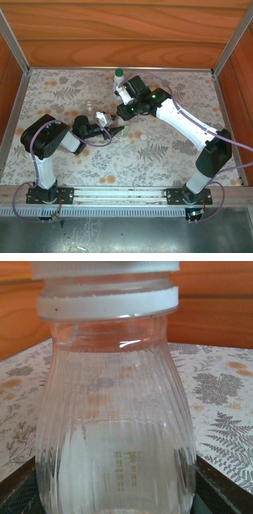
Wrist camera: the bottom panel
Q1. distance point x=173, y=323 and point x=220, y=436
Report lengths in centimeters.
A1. About 43.9 centimeters.

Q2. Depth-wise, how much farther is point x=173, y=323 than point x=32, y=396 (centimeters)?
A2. About 27.0 centimeters.

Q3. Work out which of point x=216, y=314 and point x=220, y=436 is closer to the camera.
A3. Point x=220, y=436.

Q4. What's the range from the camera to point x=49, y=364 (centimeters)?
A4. About 49.2 centimeters.

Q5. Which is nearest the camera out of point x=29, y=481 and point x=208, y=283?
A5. Point x=29, y=481.

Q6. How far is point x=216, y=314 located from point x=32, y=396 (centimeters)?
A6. About 52.6 centimeters.

